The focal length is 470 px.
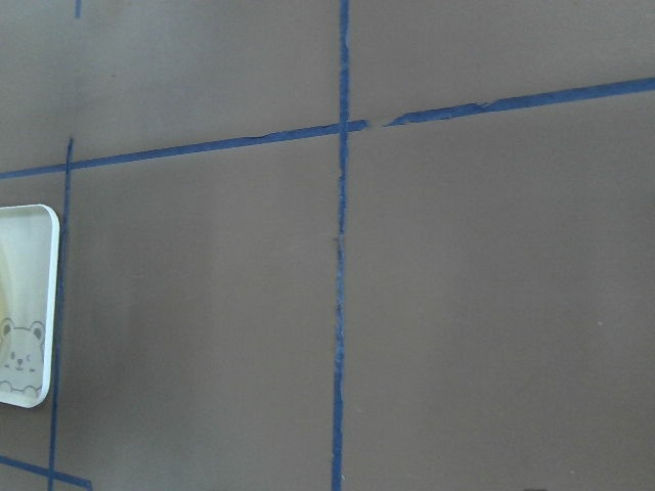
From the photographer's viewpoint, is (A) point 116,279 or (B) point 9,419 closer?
(A) point 116,279

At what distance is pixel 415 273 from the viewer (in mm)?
419

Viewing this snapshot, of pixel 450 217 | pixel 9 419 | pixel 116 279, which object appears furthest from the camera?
pixel 9 419

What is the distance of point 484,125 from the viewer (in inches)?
15.83

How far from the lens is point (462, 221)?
404mm

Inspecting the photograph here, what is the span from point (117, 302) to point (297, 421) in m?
0.273

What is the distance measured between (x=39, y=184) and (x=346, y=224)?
469mm

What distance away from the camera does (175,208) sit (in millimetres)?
544

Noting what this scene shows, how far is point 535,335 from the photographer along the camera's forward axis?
37.4 cm

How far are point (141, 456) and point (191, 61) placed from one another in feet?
1.504

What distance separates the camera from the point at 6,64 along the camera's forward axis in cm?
70.9

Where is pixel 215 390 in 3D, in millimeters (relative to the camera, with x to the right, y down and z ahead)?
(-120, 155, 502)

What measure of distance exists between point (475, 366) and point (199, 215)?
328 mm

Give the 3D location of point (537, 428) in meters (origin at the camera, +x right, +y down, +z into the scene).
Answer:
(0.163, 0.144, 0.369)

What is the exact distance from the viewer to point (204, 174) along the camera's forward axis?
529 mm

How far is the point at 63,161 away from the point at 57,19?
0.682ft

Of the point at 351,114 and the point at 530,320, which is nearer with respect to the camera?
the point at 530,320

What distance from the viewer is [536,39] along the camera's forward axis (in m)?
0.389

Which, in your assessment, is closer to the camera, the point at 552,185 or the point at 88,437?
the point at 552,185

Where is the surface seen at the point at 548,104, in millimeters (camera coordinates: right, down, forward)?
(177, -113, 382)

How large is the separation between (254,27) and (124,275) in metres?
0.326

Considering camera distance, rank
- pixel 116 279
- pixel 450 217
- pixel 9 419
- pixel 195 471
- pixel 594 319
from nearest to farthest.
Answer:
pixel 594 319 < pixel 450 217 < pixel 195 471 < pixel 116 279 < pixel 9 419

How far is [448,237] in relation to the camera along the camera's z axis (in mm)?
408
